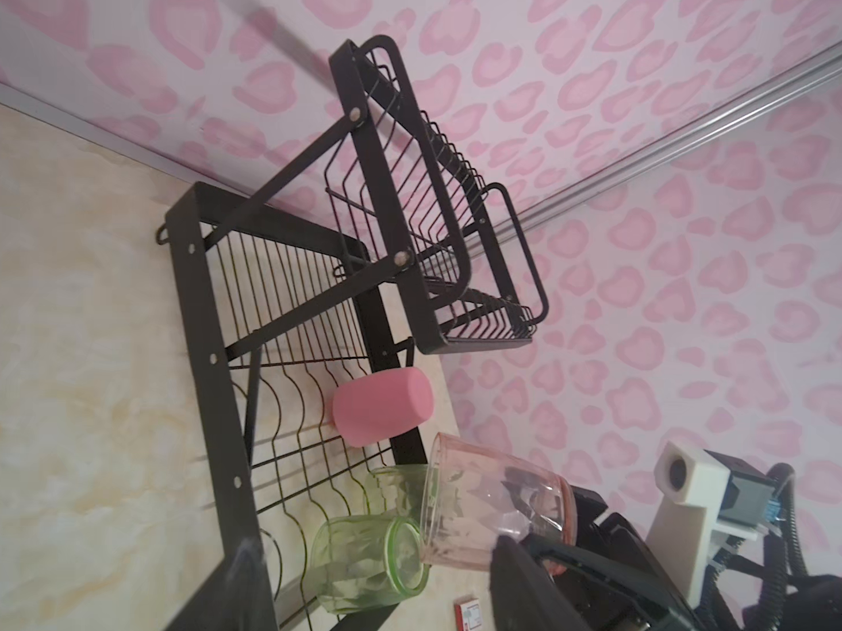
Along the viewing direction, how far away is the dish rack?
Roughly 487mm.
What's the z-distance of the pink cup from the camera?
Roughly 434mm.
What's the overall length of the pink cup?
Roughly 122mm.
